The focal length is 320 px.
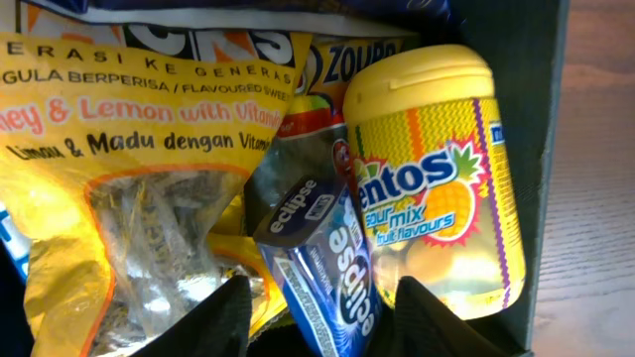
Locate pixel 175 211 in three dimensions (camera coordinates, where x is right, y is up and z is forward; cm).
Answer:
(-4.1, -0.9, 9.0)

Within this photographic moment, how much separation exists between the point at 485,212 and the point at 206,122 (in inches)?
3.42

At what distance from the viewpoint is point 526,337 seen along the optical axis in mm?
132

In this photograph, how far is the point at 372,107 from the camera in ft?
0.347

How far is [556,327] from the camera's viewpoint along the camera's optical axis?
26.3 cm

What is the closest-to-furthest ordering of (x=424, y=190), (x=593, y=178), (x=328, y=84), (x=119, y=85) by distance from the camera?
(x=119, y=85)
(x=424, y=190)
(x=328, y=84)
(x=593, y=178)

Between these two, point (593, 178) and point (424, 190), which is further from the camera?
point (593, 178)

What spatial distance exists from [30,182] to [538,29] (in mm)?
150

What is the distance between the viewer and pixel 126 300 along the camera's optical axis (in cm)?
9.3

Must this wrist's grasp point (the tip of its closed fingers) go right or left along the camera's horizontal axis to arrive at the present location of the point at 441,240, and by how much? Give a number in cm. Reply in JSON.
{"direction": "right", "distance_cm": 3.9}

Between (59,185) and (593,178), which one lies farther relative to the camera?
(593,178)

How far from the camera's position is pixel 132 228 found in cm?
8.6

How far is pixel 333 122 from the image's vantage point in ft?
0.416

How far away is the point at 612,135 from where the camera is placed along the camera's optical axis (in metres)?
0.219

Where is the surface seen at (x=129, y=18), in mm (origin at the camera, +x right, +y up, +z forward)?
(-47, 40, 79)

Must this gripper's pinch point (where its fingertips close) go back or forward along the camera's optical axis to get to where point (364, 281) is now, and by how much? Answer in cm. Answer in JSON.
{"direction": "forward", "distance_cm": 2.8}

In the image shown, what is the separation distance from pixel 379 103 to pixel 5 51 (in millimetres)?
92

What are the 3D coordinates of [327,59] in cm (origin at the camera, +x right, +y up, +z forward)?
(0.3, 4.5, 12.2)

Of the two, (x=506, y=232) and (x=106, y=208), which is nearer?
(x=106, y=208)

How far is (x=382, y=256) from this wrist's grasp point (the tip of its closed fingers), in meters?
0.029

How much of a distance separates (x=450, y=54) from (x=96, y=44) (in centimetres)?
9.8

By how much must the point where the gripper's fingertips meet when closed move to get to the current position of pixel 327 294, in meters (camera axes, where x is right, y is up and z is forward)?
(0.004, -0.005, 0.012)

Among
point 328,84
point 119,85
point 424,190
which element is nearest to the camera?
point 119,85

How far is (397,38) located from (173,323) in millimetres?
132

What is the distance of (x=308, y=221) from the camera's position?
0.338 feet

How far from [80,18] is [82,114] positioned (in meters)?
0.023

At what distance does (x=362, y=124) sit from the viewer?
0.109 metres
